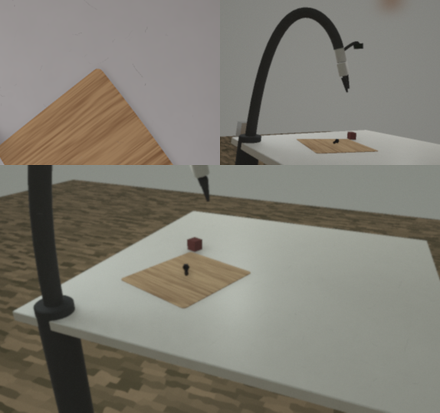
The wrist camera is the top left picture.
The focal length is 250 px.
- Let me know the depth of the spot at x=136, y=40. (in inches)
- About 17.7 in
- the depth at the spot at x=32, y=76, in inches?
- About 18.1 in
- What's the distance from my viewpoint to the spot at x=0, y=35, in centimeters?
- About 48.7 cm
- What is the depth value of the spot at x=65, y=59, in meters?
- About 0.457 m
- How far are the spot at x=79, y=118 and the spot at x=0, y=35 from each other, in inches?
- About 9.8 in
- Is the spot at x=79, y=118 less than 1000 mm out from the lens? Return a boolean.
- True
